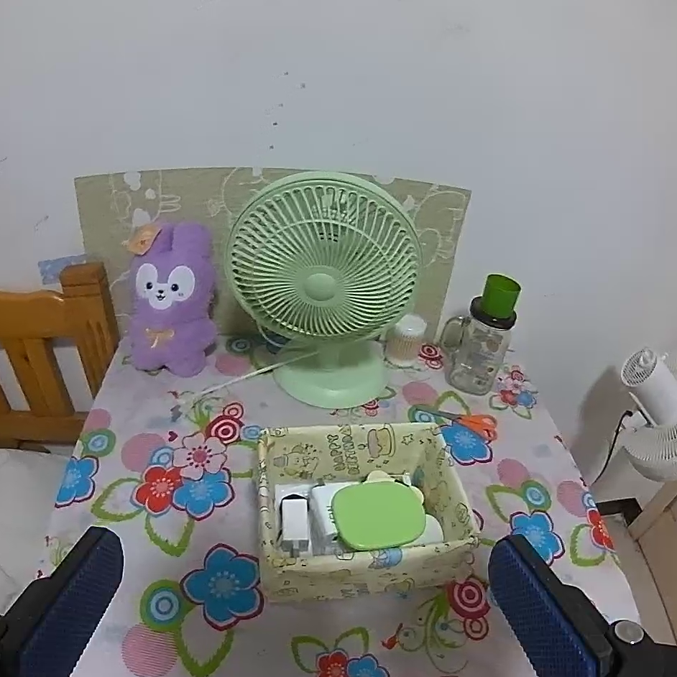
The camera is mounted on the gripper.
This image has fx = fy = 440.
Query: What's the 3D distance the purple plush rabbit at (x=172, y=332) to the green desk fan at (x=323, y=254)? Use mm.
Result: approx. 281 millimetres
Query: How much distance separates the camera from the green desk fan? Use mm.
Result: approx. 421 millimetres
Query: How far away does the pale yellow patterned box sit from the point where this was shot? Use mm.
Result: approx. 479 millimetres
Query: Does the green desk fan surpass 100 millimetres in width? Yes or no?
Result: yes
